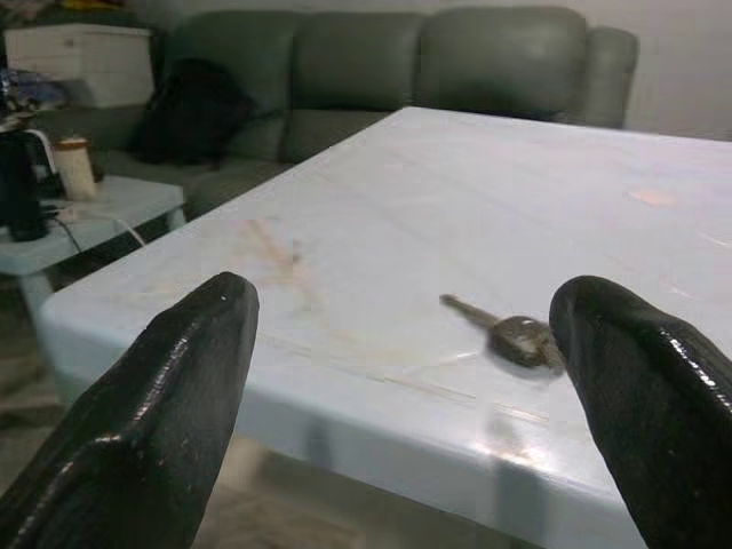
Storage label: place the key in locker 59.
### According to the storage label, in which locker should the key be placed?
The key should be placed in locker 59.

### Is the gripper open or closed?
Open

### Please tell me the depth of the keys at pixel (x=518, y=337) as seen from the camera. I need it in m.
0.237

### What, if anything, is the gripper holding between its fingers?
Nothing

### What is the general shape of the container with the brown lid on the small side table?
Roughly cylindrical

